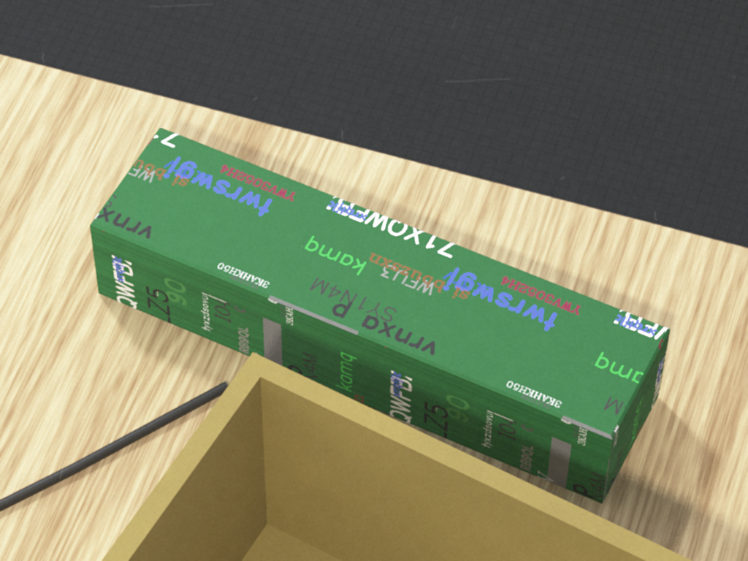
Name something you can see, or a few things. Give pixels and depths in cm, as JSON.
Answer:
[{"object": "box", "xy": [380, 312], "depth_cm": 78.9}]

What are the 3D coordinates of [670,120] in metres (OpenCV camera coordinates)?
(0.221, -0.120, 1.921)

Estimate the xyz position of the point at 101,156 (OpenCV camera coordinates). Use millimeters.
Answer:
(-92, -42, 874)

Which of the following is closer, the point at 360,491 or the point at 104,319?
the point at 360,491

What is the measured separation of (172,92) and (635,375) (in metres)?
1.19

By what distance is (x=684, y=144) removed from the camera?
1.91 meters

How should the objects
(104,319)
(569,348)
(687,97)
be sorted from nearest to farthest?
(569,348) < (104,319) < (687,97)

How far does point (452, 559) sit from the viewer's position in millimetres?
741

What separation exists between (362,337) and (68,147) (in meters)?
0.15

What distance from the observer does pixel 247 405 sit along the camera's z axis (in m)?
0.72

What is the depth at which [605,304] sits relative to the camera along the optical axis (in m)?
0.79

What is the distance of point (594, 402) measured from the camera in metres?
0.77

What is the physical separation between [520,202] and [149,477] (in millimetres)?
161

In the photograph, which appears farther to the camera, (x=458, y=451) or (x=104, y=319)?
(x=104, y=319)

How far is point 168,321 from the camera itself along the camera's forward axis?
0.83 m

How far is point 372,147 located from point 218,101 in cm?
12.3

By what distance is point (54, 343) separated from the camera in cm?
82.7

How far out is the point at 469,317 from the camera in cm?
78.8
